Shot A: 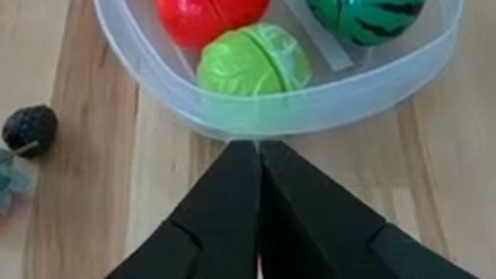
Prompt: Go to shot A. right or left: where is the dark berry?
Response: left

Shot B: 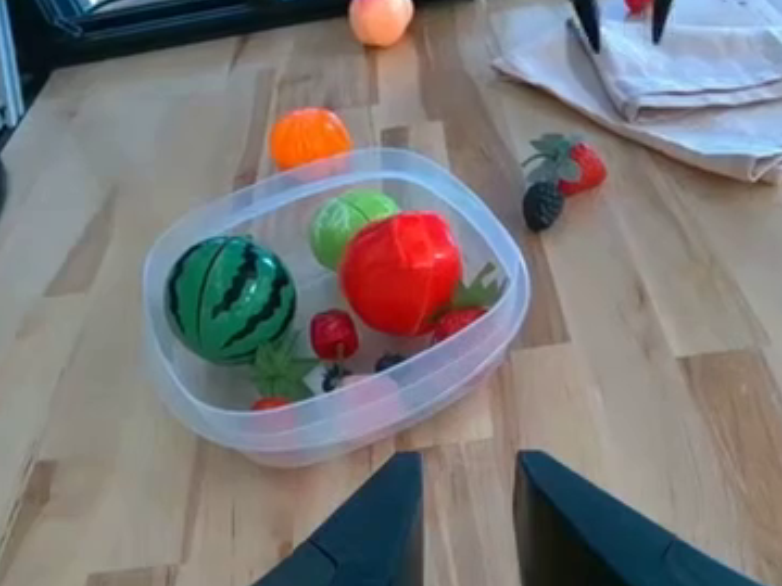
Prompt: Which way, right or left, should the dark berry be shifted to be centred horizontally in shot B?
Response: left

